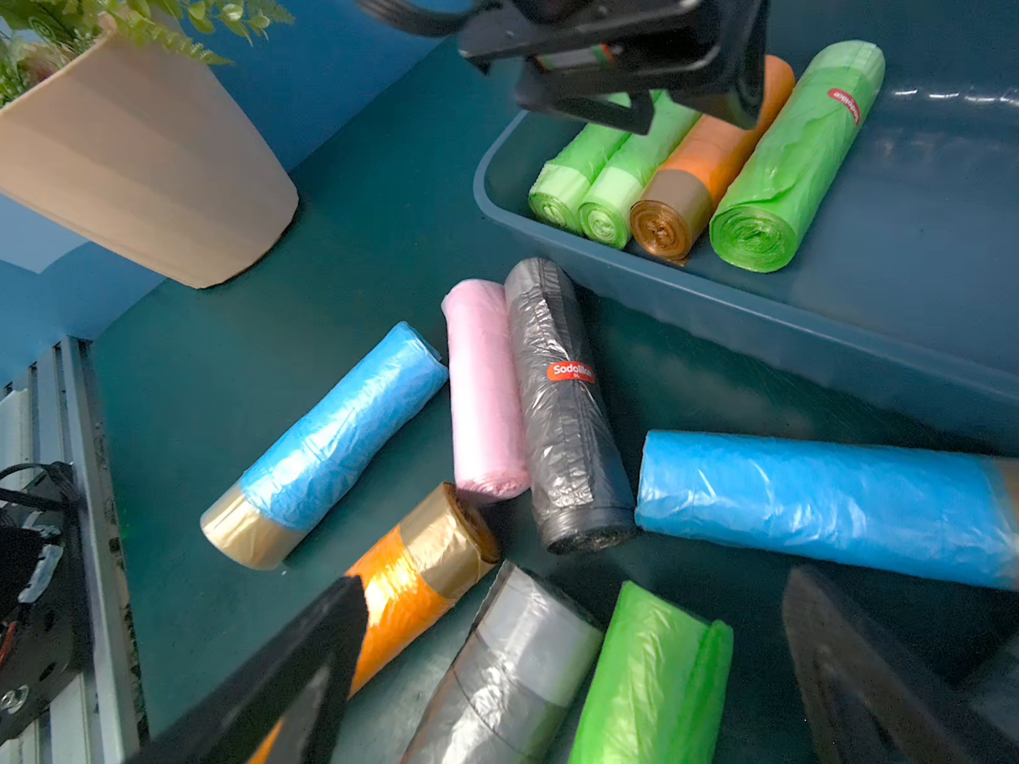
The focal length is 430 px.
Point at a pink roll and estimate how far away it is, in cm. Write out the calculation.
Pixel: (484, 390)
Edges: (467, 280), (495, 501)
Apparent span = sqrt((495 - 467)**2 + (501 - 280)**2) = 223 px
Physical span ~ 13.3 cm
Depth = focal length * physical span / apparent span = 430 * 13.3 / 223 = 25.6 cm
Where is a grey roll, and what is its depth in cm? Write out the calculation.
Pixel: (514, 668)
Edges: (453, 662), (561, 719)
Apparent span = sqrt((561 - 453)**2 + (719 - 662)**2) = 122 px
Physical span ~ 4.7 cm
Depth = focal length * physical span / apparent span = 430 * 4.7 / 122 = 16.6 cm
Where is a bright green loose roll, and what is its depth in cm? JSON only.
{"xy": [646, 681], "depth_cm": 15.1}
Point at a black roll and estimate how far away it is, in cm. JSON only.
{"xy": [565, 409], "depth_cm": 21.0}
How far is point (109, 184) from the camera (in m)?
0.350
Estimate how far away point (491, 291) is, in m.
0.282
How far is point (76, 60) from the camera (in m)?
0.305
